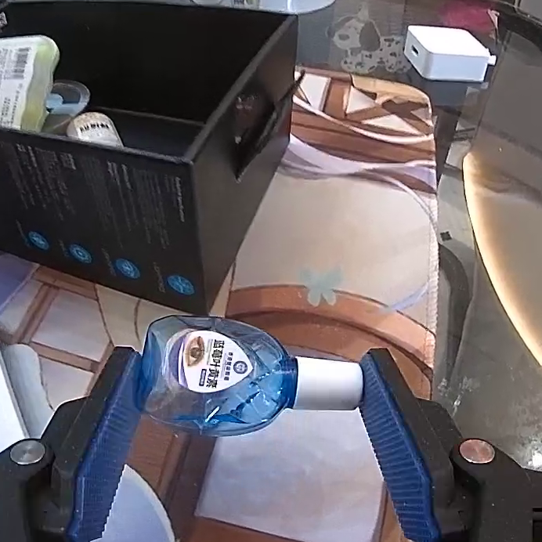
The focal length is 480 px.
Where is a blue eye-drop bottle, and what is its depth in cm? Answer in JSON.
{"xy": [213, 375], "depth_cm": 10.8}
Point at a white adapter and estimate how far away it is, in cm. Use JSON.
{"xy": [444, 53], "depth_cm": 30.2}
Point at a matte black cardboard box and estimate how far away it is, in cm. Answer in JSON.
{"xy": [152, 216], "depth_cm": 14.5}
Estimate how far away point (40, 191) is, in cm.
15.6
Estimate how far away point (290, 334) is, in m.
0.175
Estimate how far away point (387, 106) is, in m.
0.281
